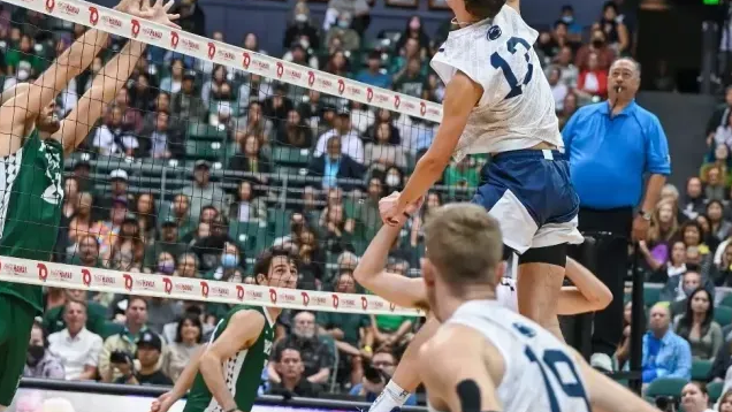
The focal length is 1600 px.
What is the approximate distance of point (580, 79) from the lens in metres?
23.4

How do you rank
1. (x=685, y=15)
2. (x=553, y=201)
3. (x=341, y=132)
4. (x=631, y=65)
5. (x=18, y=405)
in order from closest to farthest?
(x=553, y=201)
(x=631, y=65)
(x=18, y=405)
(x=341, y=132)
(x=685, y=15)

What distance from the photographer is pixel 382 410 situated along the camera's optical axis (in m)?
8.09

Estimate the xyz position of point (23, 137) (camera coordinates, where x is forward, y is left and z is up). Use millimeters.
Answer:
(8154, 1762, 351)

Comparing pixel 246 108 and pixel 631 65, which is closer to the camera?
pixel 631 65

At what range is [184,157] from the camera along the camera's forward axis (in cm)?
1789

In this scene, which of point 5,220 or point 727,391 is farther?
point 727,391

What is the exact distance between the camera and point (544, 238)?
7.79 m

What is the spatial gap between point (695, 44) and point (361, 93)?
2275 cm

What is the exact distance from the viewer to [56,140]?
8.37 meters

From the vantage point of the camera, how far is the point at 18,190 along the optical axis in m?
8.19

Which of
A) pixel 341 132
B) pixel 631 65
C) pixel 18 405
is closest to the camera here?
pixel 631 65

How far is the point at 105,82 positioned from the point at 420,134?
9.43m

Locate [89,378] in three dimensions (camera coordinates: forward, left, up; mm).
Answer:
(15049, 2610, -1624)

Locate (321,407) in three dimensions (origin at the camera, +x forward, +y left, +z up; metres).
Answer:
(13.34, 0.37, -1.67)

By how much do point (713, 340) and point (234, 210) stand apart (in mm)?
4936

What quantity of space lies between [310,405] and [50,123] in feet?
18.6

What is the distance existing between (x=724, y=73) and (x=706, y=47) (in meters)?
3.51

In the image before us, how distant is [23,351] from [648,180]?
14.5 feet

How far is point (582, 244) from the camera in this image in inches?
382

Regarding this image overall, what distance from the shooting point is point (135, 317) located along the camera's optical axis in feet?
51.8

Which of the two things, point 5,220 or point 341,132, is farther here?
point 341,132

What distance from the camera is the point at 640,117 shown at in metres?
9.92
